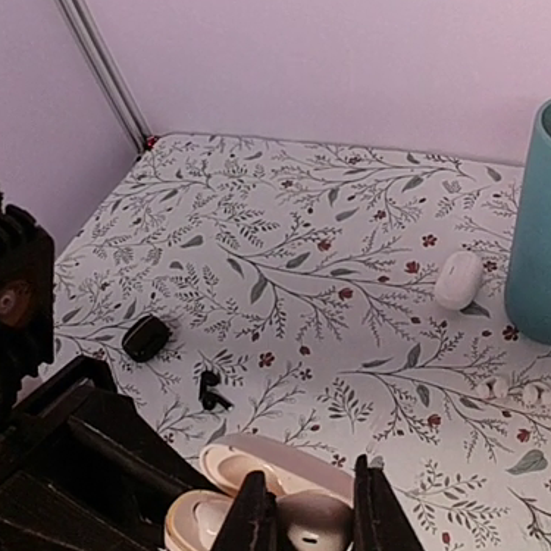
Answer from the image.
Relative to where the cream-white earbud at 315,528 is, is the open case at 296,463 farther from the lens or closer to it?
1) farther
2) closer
1

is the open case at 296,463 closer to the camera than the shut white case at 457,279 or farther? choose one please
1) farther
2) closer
2

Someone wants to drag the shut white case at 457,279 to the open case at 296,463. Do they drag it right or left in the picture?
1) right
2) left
2

